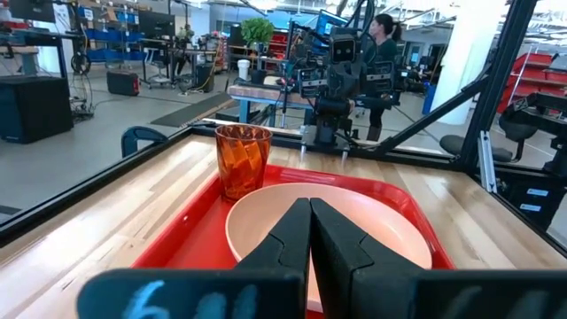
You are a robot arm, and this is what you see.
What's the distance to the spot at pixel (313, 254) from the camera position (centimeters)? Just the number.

9.2

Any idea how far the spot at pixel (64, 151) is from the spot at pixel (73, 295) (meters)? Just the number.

3.080

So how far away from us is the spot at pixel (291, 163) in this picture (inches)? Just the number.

26.2

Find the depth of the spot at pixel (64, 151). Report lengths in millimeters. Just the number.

2696

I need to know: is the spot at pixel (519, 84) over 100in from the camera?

Yep.

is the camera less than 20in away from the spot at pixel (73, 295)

Yep.

